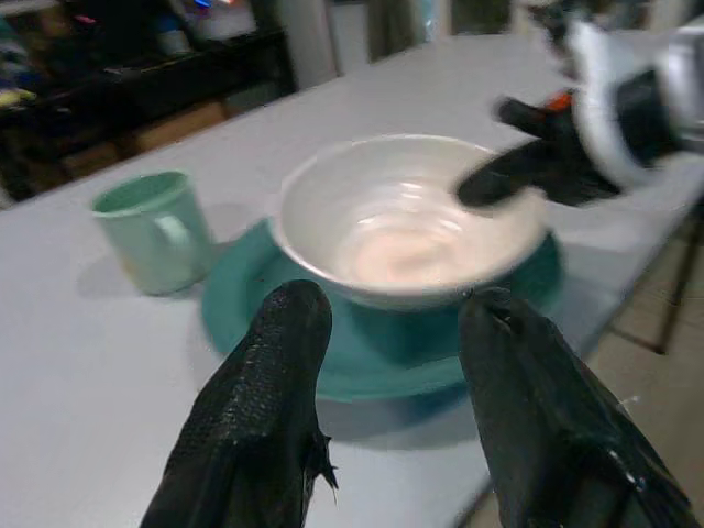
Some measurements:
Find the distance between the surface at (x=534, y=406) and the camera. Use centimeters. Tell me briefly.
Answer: Looking through the camera, the surface at (x=534, y=406) is about 6.6 centimeters away.
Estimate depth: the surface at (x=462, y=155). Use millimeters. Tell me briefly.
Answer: Seen from the camera, the surface at (x=462, y=155) lies at a depth of 300 millimeters.
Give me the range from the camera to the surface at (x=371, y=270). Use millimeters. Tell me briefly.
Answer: Along the camera's viewing axis, the surface at (x=371, y=270) is 296 millimeters out.
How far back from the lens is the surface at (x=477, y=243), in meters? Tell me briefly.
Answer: From the viewpoint of this photo, the surface at (x=477, y=243) is 0.288 meters away.
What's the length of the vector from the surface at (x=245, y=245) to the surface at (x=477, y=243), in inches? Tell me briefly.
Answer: As the crow flies, the surface at (x=245, y=245) to the surface at (x=477, y=243) is 6.9 inches.
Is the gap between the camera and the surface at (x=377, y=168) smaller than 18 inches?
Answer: Yes.
